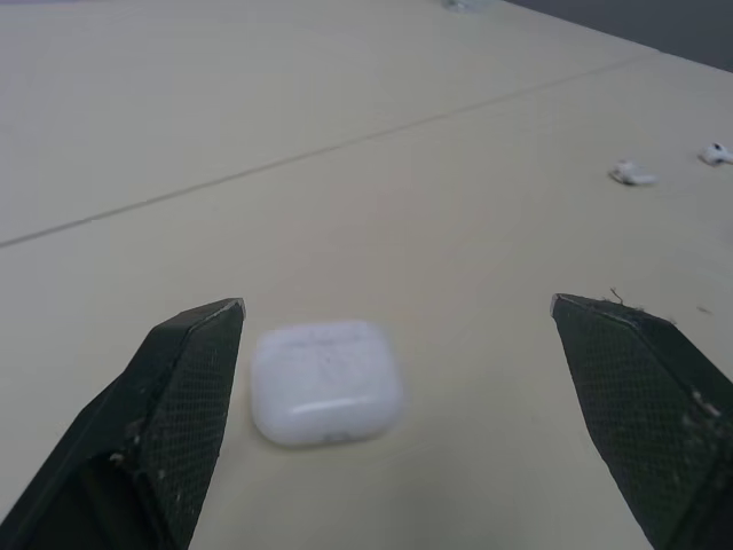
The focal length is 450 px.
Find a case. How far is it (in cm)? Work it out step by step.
Pixel: (326, 380)
Edge pixels: (250, 390), (400, 377)
Size in the image = √((400 − 250)² + (390 − 377)²) = 151 px
True size ≈ 5.5 cm
Depth = focal length × true size / size in the image = 450 × 5.5 / 151 = 16.4 cm
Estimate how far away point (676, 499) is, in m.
0.063
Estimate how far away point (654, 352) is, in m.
0.068
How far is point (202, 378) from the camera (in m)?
0.076
